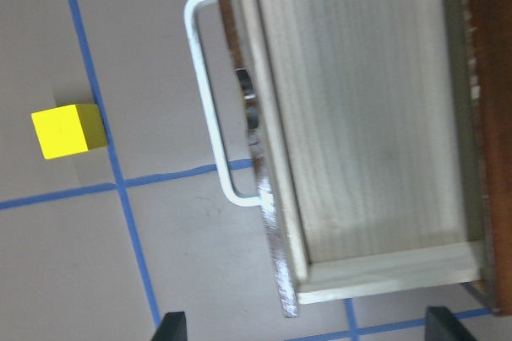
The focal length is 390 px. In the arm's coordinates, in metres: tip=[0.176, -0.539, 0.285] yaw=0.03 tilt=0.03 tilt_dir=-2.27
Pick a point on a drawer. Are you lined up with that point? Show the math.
Drawer: pixel (363, 143)
Spot straight below the gripper: (293, 225)
Offset right in the image ≈ 0.062 m
Offset up in the image ≈ 0.061 m
Image right, in the arm's axes = (cos(yaw), sin(yaw)) = (cos(0.03), sin(0.03)) = (1.000, 0.030)
Image up, in the arm's axes = (-sin(yaw), cos(yaw)) = (-0.030, 1.000)
Move = offset right × image right + offset up × image up = 0.062 × (1.000, 0.030) + 0.061 × (-0.030, 1.000) = (0.060, 0.063) m
Goal = tip + move = (0.176, -0.539) + (0.060, 0.063) = (0.236, -0.476) m
Distance to move = √(0.060² + 0.063²) = 0.087 m
Lined up (within 0.02 m)? 0.087 ≥ 0.02, so no
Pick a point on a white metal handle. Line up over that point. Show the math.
White metal handle: pixel (207, 100)
Spot straight below the gripper: (293, 225)
Offset right in the image ≈ -0.091 m
Offset up in the image ≈ 0.108 m
Image right, in the arm's axes = (cos(yaw), sin(yaw)) = (cos(0.03), sin(0.03)) = (1.000, 0.030)
Image up, in the arm's axes = (-sin(yaw), cos(yaw)) = (-0.030, 1.000)
Move = offset right × image right + offset up × image up = -0.091 × (1.000, 0.030) + 0.108 × (-0.030, 1.000) = (-0.094, 0.105) m
Goal = tip + move = (0.176, -0.539) + (-0.094, 0.105) = (0.082, -0.434) m
Distance to move = √((-0.094)² + 0.105²) = 0.141 m
Lined up before moving (within 0.02 m)? 0.141 ≥ 0.02, so no
